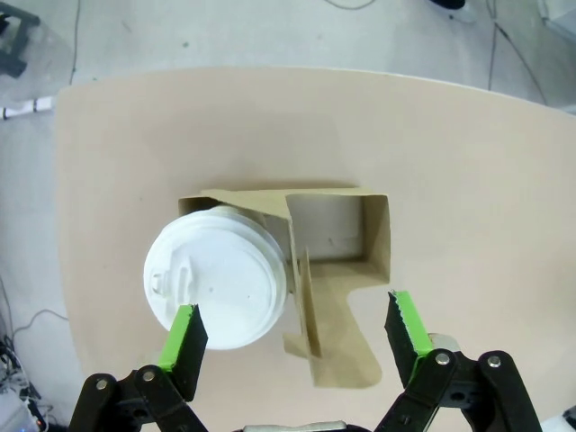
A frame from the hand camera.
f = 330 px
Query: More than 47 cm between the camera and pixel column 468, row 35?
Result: Yes.
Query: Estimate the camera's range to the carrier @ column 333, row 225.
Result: 37.1 cm.
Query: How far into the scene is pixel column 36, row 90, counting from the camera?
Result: 111.0 cm.
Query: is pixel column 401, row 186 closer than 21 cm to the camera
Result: No.
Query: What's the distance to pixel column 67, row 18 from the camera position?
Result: 107.4 cm.
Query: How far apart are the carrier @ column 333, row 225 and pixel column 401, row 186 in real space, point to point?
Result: 9.5 cm.
